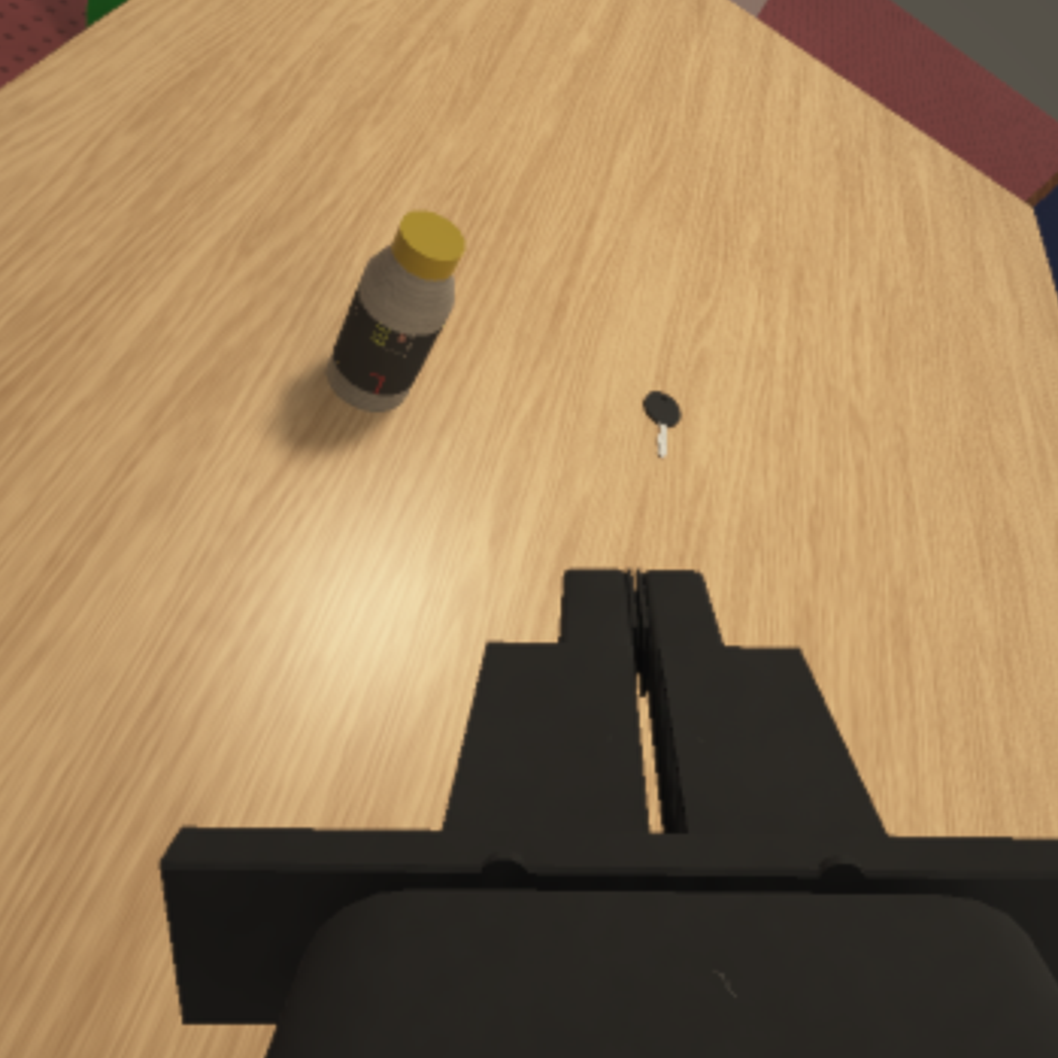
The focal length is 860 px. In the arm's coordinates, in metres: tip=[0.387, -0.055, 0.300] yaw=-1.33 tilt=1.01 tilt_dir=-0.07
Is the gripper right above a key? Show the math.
Key: at (662, 416)
Spot straight below the gripper: (342, 847)
Gap right in the image ≈ 0.152 m
Gap up in the image ≈ 0.273 m
Image right, in the arm's axes = (cos(yaw), sin(yaw)) = (cos(-1.33), sin(-1.33)) = (0.238, -0.971)
Image up, in the arm's axes = (-sin(yaw), cos(yaw)) = (0.971, 0.238)
Move = gap right · image right + gap up · image up = 0.152 · (0.238, -0.971) + 0.273 · (0.971, 0.238) = (0.301, -0.083) m
Target = tip + move = (0.387, -0.055) + (0.301, -0.083) = (0.688, -0.138) m
Length of the move = √(0.301² + (-0.083)²) = 0.312 m
Lined up (within 0.02 m)? 0.312 ≥ 0.02, so no
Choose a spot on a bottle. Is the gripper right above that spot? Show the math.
Bottle: at (395, 313)
Spot straight below the gripper: (342, 847)
Gap right in the image ≈ -0.032 m, after correcting for the viewing angle (in raw pixels, the point is right of the landing spot)
Gap up in the image ≈ 0.208 m
Image right, in the arm's axes = (cos(yaw), sin(yaw)) = (cos(-1.33), sin(-1.33)) = (0.238, -0.971)
Image up, in the arm's axes = (-sin(yaw), cos(yaw)) = (0.971, 0.238)
Move = gap right · image right + gap up · image up = -0.032 · (0.238, -0.971) + 0.208 · (0.971, 0.238) = (0.194, 0.081) m
Target = tip + move = (0.387, -0.055) + (0.194, 0.081) = (0.581, 0.026) m
Length of the move = √(0.194² + 0.081²) = 0.210 m
Lined up (within 0.02 m)? 0.210 ≥ 0.02, so no
